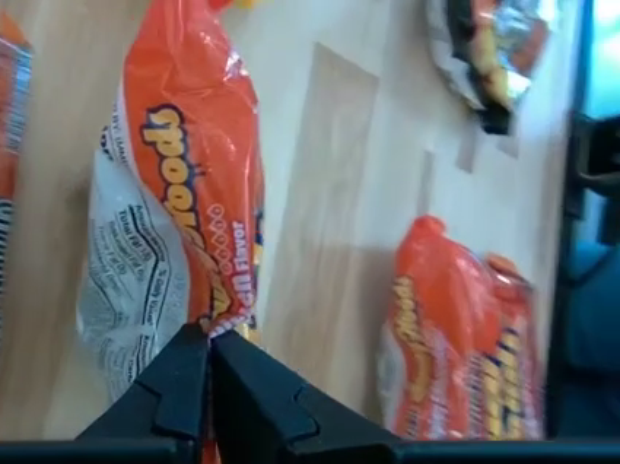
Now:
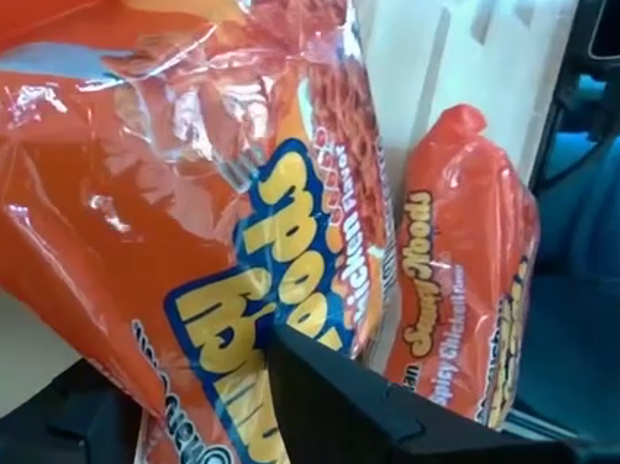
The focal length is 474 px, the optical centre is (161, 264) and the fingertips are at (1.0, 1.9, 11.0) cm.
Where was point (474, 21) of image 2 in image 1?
[459, 158]
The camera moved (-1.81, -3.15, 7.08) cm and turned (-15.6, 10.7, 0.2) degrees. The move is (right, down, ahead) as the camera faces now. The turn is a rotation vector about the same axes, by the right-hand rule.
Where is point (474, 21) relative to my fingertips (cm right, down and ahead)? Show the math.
Match in image 1: (459, 158)
Lens distortion: small
With the camera's turn undone = (459, 158) rotated by (15.6, -10.7, -0.2) degrees = (369, 27)
Shift in x = 369 - 474 = -105 px
Pixels from centre = 369 - 161 = 208 px
Depth = (focal length * move right - pixels from centre * move ahead) / shift = (474 * (-1.81) - 208 * 7.08) / (-105) = (-857.94 - 1472.64) / (-105) = -2330.58 / (-105) = 22.2 cm
Right of the camera: about 14.9 cm
Down from the camera: about -11.6 cm
Offset = (right, down, depth) - fingertips = (14.9, -11.6, 22.2) - (1.0, 1.9, 11.0) = (13.9, -13.5, 11.2) cm
Between the fingers? no
